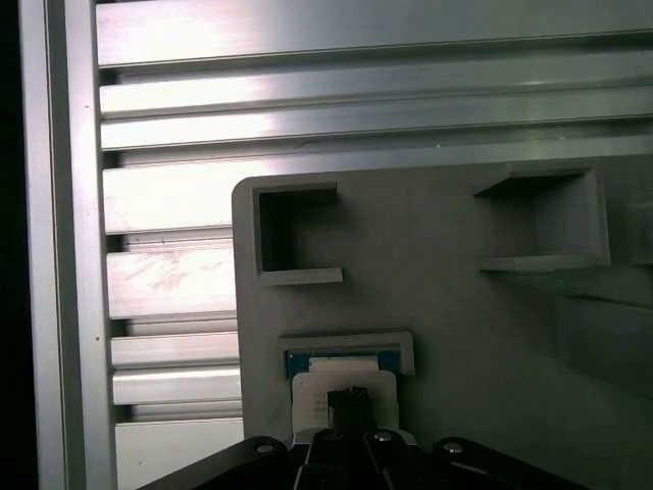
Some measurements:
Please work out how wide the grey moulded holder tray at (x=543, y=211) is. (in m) 0.049 metres
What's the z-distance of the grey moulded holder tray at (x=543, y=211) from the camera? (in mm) 171 millimetres
